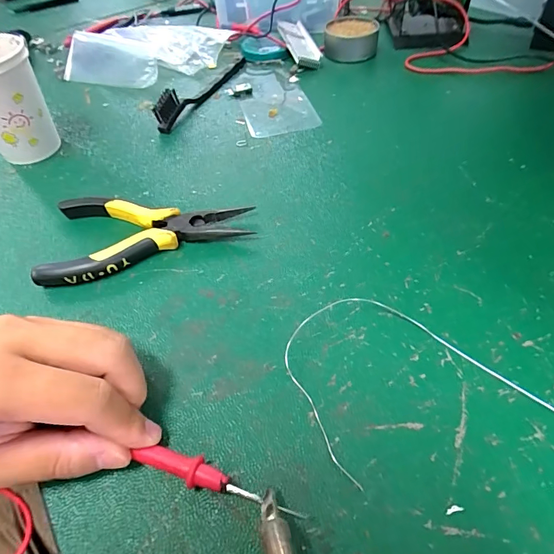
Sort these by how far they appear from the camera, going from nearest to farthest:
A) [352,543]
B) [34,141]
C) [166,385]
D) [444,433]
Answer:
[352,543], [444,433], [166,385], [34,141]

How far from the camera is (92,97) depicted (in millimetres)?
449

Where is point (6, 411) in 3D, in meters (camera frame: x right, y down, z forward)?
(-0.108, 0.054, 0.160)

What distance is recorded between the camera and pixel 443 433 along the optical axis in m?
0.201

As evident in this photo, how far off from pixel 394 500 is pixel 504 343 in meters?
0.111

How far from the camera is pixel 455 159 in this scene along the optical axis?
0.348 m

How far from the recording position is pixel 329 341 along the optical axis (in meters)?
0.240

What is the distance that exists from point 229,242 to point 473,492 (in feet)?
0.687

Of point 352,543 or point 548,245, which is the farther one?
point 548,245

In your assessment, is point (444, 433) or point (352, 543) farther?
point (444, 433)

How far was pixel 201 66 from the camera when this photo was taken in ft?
1.599

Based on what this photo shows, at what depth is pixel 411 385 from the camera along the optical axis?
21.8 centimetres

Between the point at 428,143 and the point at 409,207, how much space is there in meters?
0.099

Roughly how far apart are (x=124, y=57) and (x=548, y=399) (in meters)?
0.532

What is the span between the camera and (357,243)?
0.945 feet

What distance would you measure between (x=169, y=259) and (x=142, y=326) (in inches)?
2.26

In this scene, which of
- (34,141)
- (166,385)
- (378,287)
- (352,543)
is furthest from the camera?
(34,141)

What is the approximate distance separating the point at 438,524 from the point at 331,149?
300mm

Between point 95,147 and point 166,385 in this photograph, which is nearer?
point 166,385

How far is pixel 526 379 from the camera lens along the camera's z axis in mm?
215

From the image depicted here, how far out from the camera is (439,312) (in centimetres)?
24.8

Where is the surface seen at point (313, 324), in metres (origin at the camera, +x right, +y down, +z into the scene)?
(0.023, 0.029, 0.247)

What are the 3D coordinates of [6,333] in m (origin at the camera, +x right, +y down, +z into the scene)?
(-0.119, 0.025, 0.176)
